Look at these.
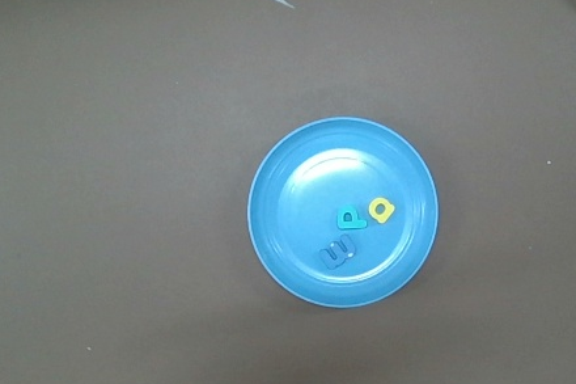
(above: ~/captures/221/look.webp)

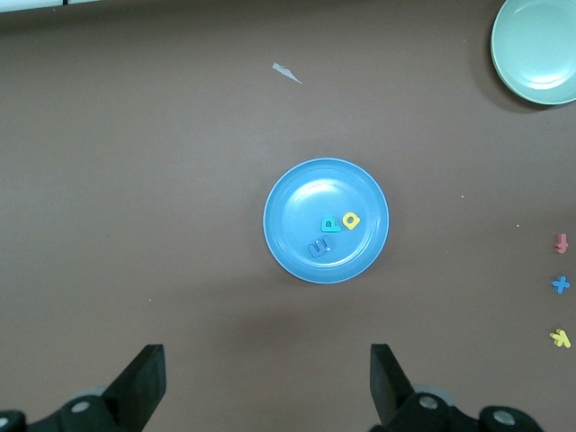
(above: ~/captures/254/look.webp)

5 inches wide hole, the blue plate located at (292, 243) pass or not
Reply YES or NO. NO
